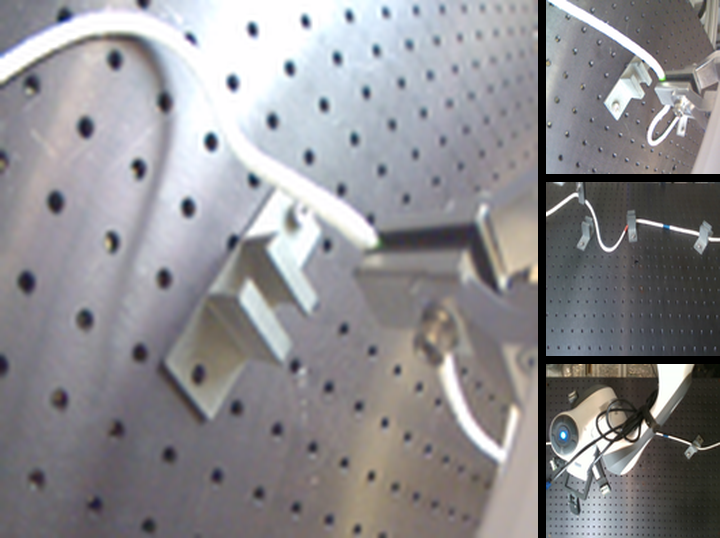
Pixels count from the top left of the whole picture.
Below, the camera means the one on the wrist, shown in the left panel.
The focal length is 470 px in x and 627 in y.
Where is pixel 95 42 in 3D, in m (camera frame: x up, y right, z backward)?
(0.067, -0.068, -0.167)

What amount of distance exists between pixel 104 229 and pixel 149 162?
2.8 centimetres

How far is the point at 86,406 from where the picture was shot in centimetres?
16.7

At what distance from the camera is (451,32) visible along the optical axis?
31.1cm

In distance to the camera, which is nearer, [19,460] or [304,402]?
[19,460]

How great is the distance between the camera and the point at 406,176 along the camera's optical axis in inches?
10.84

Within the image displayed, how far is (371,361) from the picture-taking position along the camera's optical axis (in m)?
0.257

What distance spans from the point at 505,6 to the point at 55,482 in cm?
43.9

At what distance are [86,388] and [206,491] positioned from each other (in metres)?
0.065

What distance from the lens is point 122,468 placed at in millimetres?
175

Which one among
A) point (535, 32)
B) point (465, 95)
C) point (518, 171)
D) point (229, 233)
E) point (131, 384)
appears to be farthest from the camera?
point (535, 32)

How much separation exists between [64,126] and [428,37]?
0.792ft

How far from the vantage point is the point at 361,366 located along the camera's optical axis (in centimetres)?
25.2

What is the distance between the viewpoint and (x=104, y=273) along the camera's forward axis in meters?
0.172

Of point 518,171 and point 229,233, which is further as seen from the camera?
point 518,171

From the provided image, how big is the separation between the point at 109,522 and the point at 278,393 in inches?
3.56

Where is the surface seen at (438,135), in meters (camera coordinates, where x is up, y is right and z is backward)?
(0.068, 0.113, -0.296)

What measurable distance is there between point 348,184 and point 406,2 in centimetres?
11.4

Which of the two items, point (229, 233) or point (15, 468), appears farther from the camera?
point (229, 233)

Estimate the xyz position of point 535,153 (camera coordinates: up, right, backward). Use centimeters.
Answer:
(8.5, 25.8, -39.8)

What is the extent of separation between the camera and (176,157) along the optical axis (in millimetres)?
189

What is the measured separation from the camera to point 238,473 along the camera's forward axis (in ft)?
0.677

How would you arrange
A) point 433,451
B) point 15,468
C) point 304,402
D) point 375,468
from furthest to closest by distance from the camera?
point 433,451 > point 375,468 > point 304,402 > point 15,468
